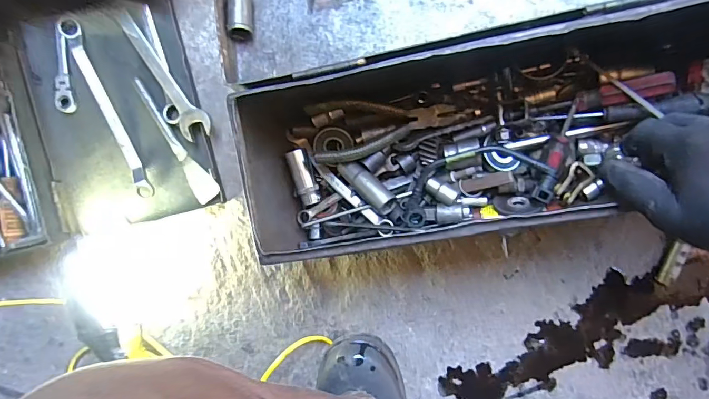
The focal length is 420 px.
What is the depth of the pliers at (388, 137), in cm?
45.3
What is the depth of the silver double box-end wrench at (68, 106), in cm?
53.2
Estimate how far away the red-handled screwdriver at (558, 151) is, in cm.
44.0
